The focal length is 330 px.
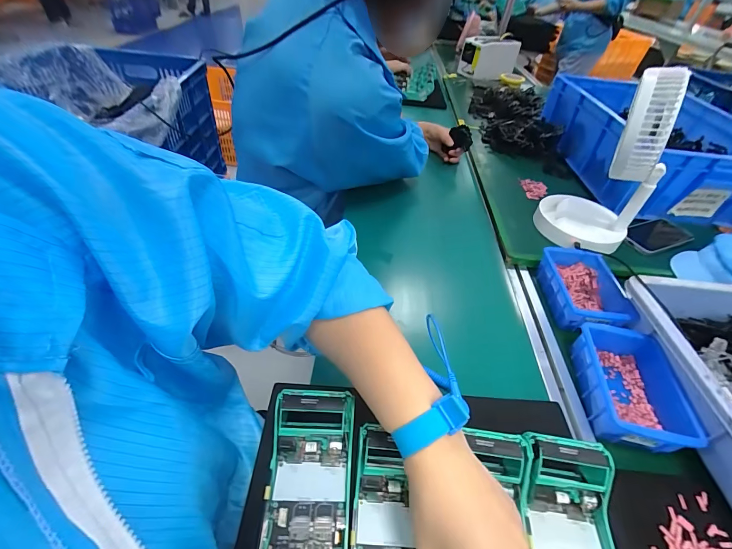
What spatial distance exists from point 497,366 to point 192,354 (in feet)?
3.528

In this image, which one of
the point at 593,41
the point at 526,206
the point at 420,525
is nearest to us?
the point at 420,525

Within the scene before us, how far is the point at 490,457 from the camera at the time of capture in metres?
0.305

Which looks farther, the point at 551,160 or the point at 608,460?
the point at 551,160

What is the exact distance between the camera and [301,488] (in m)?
0.317

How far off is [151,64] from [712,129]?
145.0cm

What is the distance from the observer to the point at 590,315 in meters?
0.472

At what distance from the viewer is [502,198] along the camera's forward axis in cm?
76.2

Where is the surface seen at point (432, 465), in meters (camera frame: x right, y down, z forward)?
(0.048, 0.137, 0.241)

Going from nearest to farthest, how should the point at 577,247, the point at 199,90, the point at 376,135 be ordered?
the point at 376,135 < the point at 577,247 < the point at 199,90

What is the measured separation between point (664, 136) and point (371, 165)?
40.7cm

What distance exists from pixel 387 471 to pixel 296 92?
0.472 metres

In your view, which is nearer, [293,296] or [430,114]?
[293,296]

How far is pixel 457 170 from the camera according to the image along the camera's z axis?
0.851 metres

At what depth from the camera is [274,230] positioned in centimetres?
28.2

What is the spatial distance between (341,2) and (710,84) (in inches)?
71.20

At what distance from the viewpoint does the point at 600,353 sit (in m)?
0.467

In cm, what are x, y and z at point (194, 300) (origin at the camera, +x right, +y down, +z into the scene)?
(-9.9, 1.5, 19.3)

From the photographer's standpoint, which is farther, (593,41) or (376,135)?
(593,41)

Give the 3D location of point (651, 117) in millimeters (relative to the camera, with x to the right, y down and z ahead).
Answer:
(389, -214, 456)

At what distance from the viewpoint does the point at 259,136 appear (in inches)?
22.60

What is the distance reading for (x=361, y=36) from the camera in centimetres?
44.9

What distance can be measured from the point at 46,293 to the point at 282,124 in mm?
429
